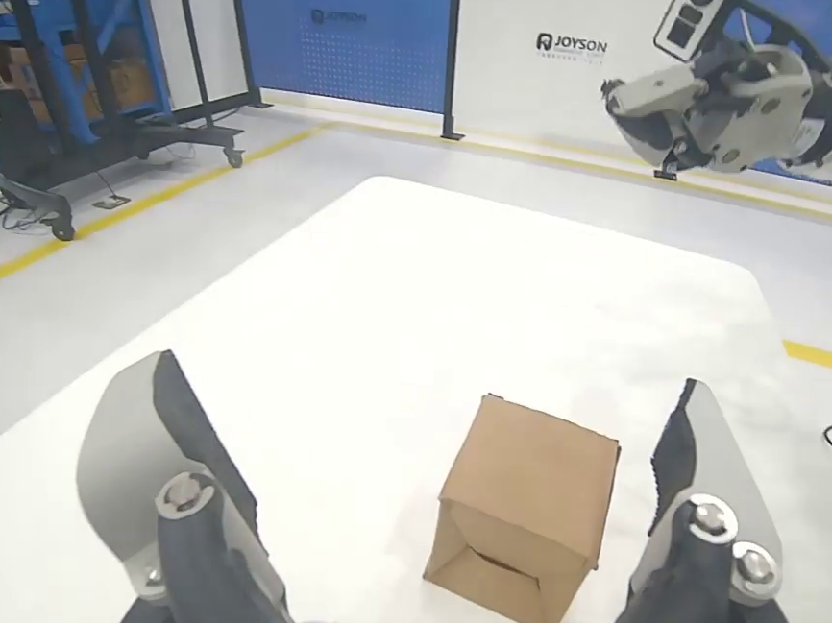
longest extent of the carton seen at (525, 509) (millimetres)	113
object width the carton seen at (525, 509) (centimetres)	7.6
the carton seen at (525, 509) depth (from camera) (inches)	8.4
